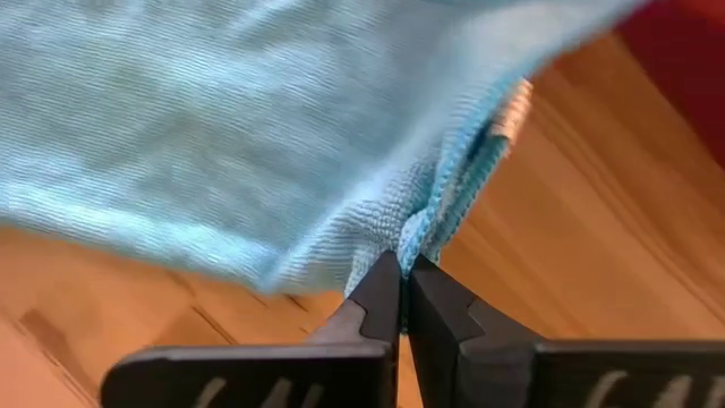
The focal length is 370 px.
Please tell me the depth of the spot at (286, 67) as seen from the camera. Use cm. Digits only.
19.4
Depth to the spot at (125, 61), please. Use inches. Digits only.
7.9
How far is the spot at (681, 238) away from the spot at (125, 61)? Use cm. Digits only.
31.0
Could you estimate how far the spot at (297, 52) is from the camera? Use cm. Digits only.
19.4
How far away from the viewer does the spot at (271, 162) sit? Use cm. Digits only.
19.6
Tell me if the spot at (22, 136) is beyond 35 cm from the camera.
No
